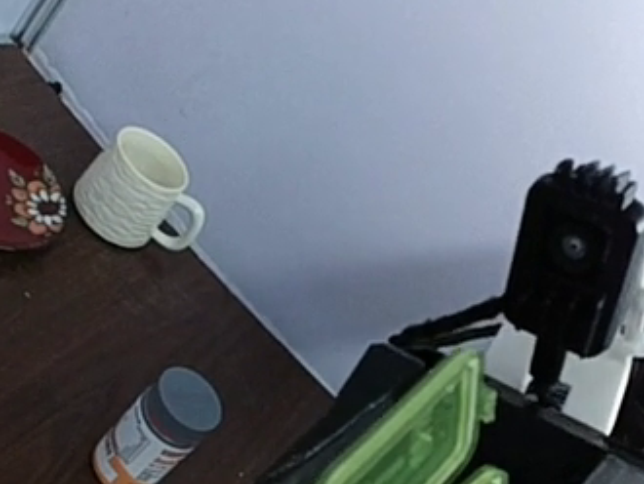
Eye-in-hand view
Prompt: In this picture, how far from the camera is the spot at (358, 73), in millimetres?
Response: 718 mm, roughly.

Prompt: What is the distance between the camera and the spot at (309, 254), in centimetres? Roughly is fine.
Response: It's 79 cm away.

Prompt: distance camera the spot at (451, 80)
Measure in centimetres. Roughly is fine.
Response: It's about 69 cm away.

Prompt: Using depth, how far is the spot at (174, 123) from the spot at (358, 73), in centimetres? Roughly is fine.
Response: Just about 24 cm.

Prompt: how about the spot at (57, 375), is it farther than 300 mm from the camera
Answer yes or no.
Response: Yes

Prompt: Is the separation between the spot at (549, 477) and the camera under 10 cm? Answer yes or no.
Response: No

